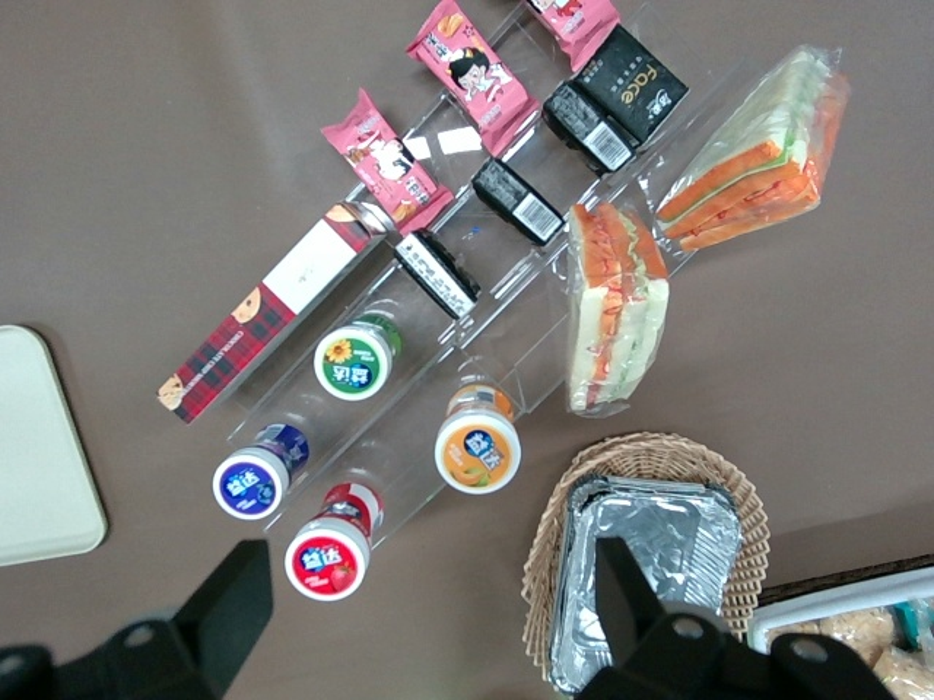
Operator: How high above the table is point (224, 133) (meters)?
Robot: Its height is 0.000 m.
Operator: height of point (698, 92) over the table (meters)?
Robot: Its height is 0.000 m.
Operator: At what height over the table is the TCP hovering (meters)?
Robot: The tips are 0.432 m up.
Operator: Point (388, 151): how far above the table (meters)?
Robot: Its height is 0.068 m.
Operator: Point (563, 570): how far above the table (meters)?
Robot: It's 0.076 m up.
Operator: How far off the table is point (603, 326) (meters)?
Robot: It's 0.237 m up.
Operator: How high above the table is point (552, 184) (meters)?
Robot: Its height is 0.019 m.
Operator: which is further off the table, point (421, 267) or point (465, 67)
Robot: It's point (421, 267).
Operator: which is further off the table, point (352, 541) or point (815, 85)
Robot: It's point (352, 541).
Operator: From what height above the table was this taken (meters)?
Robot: It's 0.573 m up.
